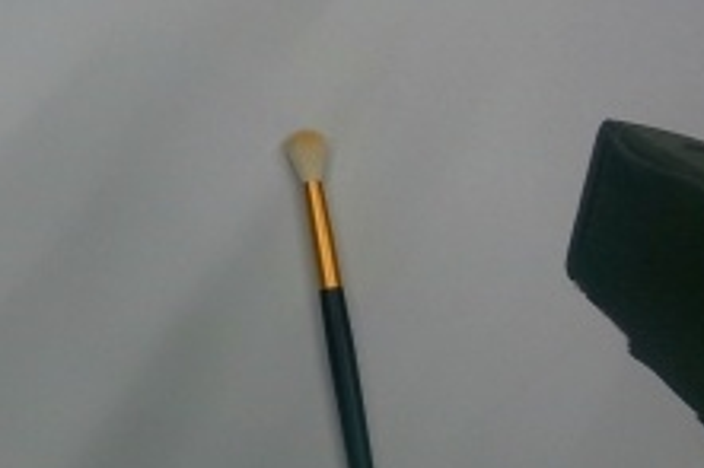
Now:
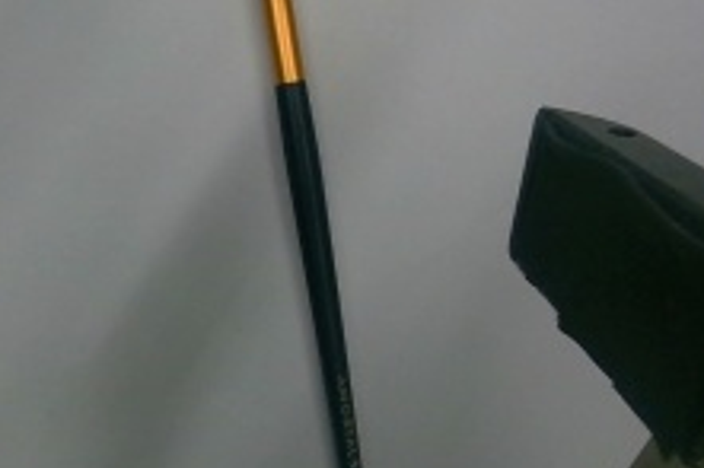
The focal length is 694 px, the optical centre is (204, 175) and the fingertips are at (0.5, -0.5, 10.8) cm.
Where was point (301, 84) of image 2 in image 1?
[338, 287]
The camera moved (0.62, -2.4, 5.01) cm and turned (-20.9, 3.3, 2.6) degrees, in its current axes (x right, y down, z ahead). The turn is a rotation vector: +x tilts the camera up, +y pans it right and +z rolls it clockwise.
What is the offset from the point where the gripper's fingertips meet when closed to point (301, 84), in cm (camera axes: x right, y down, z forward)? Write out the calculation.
Match in image 1: (338, 287)
Lens distortion: small
With the camera's turn undone = (338, 287) rotated by (20.9, -3.3, -2.6) degrees = (297, 26)
Parallax in y = 26 - 84 = -58 px
Pixels from centre = 26 - 175 = -149 px
Depth = (focal length * move down - pixels from centre * move ahead) / parallax = (694 * (-2.4) - (-149) * 5.01) / (-58) = (-1665.6 - (-746.49)) / (-58) = -919.11 / (-58) = 15.8 cm
Right of the camera = (x - centre x) * depth / focal length = (301 - 204) * 15.8 / 694 = 2.2 cm
Down from the camera = (y - centre y) * depth / focal length = (84 - 175) * 15.8 / 694 = -2.1 cm
Offset = (right, down, depth) - fingertips = (2.2, -2.1, 15.8) - (0.5, -0.5, 10.8) = (1.7, -1.6, 5.0) cm
If I closed now, would that point be between the fingertips? no
